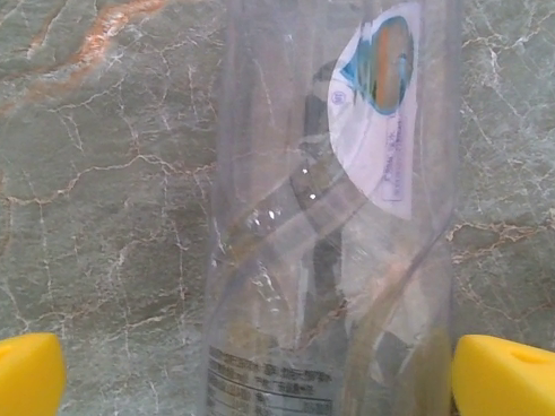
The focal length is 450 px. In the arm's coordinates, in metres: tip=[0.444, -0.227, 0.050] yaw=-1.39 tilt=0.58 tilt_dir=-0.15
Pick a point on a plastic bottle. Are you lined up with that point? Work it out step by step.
Plastic bottle: at (328, 336)
Spot straight below the gripper: (256, 355)
Gap right in the picture ≈ 0.009 m
Gap up in the picture ≈ 0.006 m
Picture right, in the arm's axes = (cos(yaw), sin(yaw)) = (cos(-1.39), sin(-1.39)) = (0.180, -0.984)
Picture up, in the arm's axes = (-sin(yaw), cos(yaw)) = (0.984, 0.180)
Move = gap right × picture right + gap up × picture up = 0.009 × (0.180, -0.984) + 0.006 × (0.984, 0.180) = (0.008, -0.008) m
Target = tip + move = (0.444, -0.227) + (0.008, -0.008) = (0.452, -0.235) m
Length of the move = √(0.008² + (-0.008)²) = 0.011 m
Lined up (within 0.02 m)? 0.011 < 0.02, so yes
